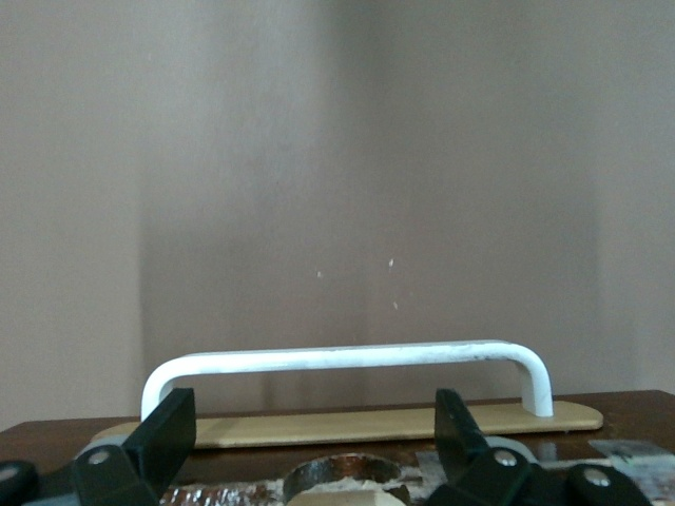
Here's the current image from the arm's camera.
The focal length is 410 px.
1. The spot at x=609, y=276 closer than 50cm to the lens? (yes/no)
Yes
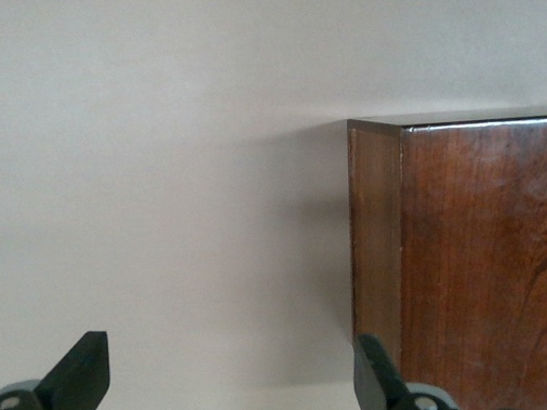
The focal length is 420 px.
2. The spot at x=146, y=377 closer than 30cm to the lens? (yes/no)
No
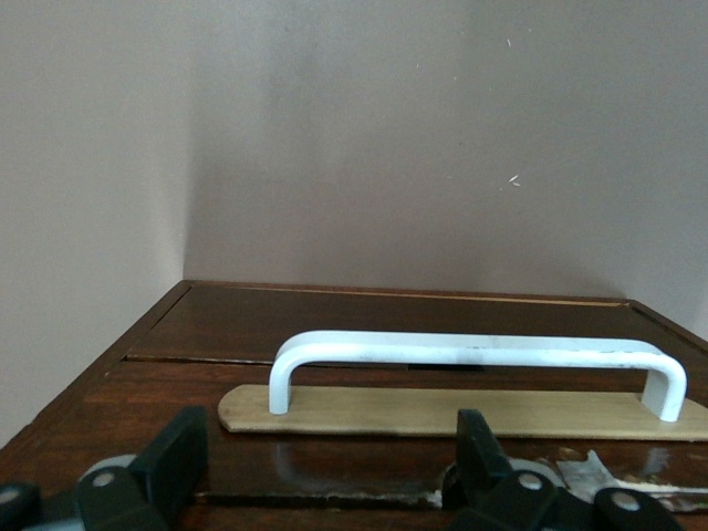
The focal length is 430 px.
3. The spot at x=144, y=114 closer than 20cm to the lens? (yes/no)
No
